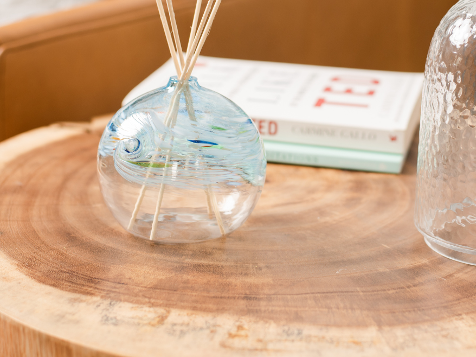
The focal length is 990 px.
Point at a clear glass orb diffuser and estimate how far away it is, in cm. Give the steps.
Position in the image: (180, 164)
Opposite edges: (97, 166), (265, 161)
Apparent size = √((265 - 97)² + (166 - 161)²) = 168 px
Physical size ≈ 10.9 cm
Distance = focal length × physical size / apparent size = 990 × 10.9 / 168 = 64.2 cm
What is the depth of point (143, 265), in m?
0.632
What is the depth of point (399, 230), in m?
0.681
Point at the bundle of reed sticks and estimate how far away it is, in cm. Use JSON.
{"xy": [192, 49], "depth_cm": 65.1}
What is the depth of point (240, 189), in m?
0.647
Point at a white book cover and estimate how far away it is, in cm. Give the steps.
Position in the image: (313, 101)
Opposite edges: (144, 80), (417, 119)
Apparent size = √((417 - 144)² + (119 - 80)²) = 276 px
Physical size ≈ 22.4 cm
Distance = focal length × physical size / apparent size = 990 × 22.4 / 276 = 80.3 cm
